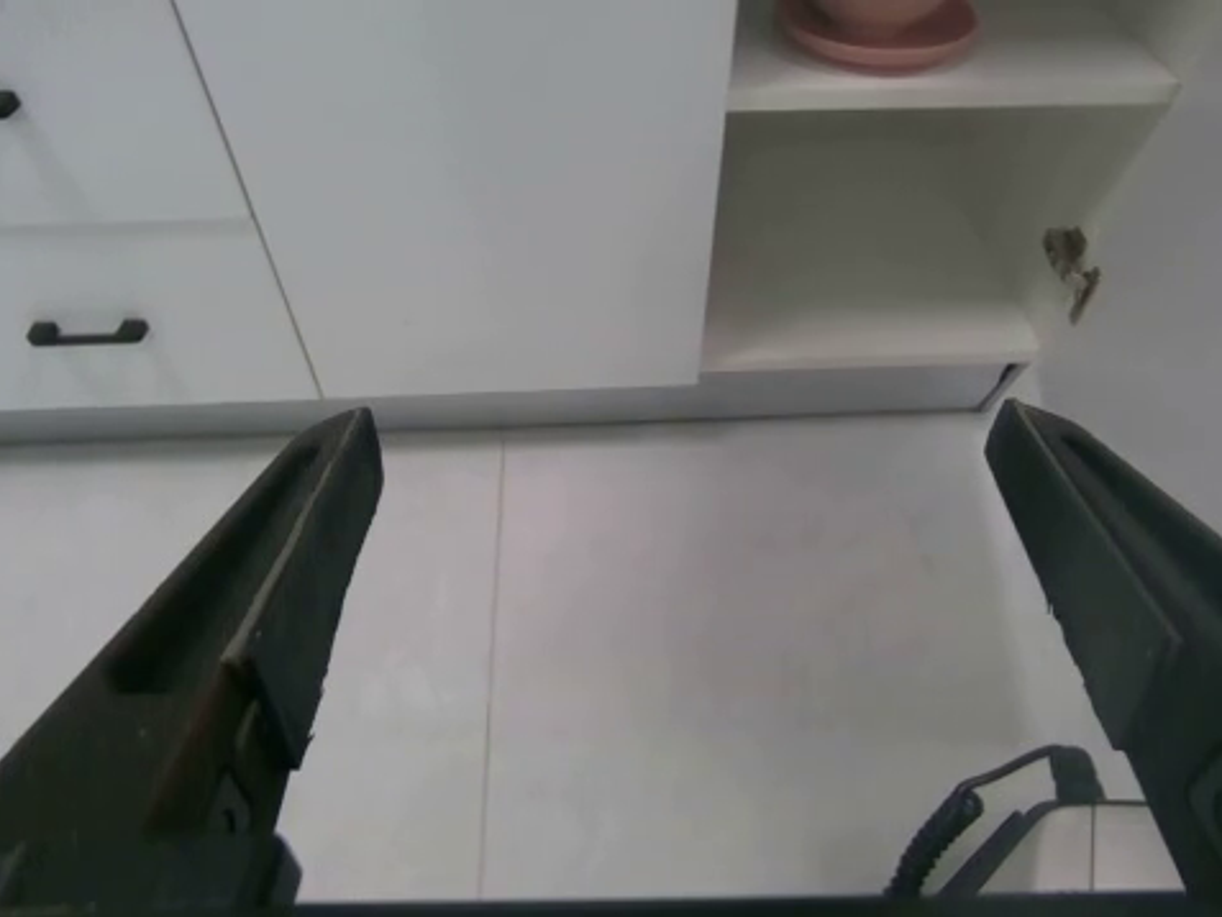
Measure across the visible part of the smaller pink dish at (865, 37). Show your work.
Physical size ≈ 15.3 cm
Edges: (790, 37), (974, 37)
Apparent size = 974 - 790 = 184 px
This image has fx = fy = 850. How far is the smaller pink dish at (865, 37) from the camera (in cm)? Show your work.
Distance from the camera = focal length * physical size / apparent size = 850 * 15.3 / 184 = 70.7 cm
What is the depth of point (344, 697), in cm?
77.8
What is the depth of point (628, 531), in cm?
90.5
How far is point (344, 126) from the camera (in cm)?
64.8
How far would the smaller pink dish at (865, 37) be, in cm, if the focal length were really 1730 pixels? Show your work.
Distance from the camera = focal length * physical size / apparent size = 1730 * 15.3 / 184 = 143.9 cm
